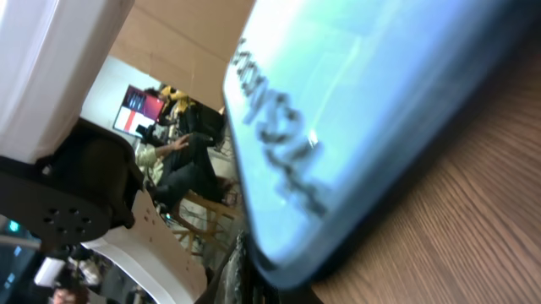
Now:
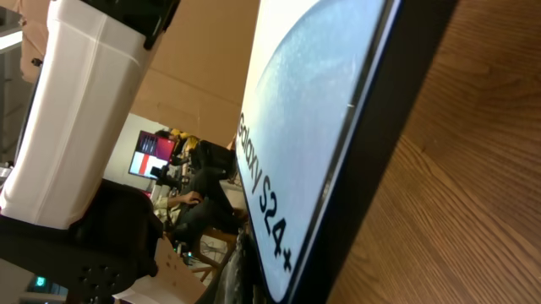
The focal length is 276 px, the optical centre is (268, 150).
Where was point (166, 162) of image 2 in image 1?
[153, 122]
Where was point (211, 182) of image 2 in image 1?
[199, 148]
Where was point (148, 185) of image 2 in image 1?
[132, 143]
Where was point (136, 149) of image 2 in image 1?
[123, 104]
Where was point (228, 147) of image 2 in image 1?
[220, 111]
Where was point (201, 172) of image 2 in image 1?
[189, 135]
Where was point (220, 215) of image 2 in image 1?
[203, 181]
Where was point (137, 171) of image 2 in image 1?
[122, 127]
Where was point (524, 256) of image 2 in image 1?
[522, 253]
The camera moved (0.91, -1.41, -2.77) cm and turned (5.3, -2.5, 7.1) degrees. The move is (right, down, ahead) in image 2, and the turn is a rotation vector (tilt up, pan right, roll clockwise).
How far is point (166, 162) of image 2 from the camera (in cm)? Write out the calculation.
Match in image 1: (153, 122)
Lens distortion: small
With the camera's turn undone = (153, 122) rotated by (-5.3, 2.5, -7.1) degrees = (166, 161)
Parallax in y = 161 - 162 = -1 px, too small to triangulate
Depth by eye ≈ 244.1 cm
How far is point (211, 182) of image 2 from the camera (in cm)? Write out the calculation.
Match in image 1: (199, 148)
Lens distortion: small
With the camera's turn undone = (199, 148) rotated by (-5.3, 2.5, -7.1) degrees = (213, 181)
Parallax in x = 213 - 211 = 2 px, too small to triangulate
Depth by eye ≈ 254.5 cm
